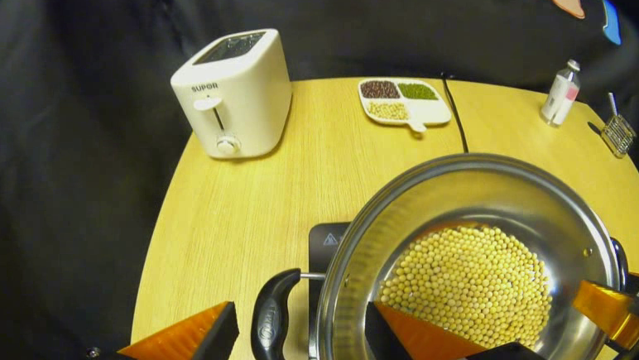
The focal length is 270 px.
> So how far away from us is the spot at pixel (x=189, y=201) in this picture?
13 inches
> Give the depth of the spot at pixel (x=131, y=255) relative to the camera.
12 inches
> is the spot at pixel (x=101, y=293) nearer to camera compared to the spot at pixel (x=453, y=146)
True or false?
True
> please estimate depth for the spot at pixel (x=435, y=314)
7 inches
